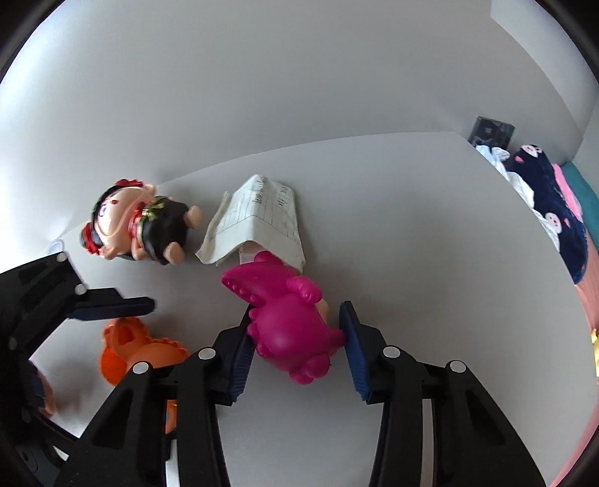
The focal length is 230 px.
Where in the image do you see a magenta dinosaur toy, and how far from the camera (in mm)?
(288,322), 88 mm

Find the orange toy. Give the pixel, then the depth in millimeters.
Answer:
[138, 352], 88 millimeters

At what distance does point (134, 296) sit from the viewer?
5.14 inches

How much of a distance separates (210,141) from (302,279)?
15.9 centimetres

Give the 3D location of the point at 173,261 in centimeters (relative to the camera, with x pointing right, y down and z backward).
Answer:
(-7.3, 0.5, -11.9)

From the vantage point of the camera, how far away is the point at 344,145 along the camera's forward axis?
0.710 ft

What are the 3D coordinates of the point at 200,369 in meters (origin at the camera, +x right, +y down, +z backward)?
(-0.034, 0.041, -0.067)

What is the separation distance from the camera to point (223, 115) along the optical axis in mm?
163

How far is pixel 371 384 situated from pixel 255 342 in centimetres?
5.2

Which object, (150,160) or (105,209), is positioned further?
(150,160)

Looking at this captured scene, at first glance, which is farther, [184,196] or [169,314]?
[184,196]

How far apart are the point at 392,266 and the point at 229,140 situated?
174 mm

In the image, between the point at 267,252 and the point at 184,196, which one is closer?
the point at 267,252

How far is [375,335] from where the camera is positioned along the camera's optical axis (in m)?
0.09

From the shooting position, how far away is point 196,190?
0.18 m

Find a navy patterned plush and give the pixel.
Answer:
(550,210)

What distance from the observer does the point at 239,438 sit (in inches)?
3.48

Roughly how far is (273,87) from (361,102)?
92 mm

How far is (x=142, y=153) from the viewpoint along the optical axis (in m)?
0.16

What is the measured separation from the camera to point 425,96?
0.20 m
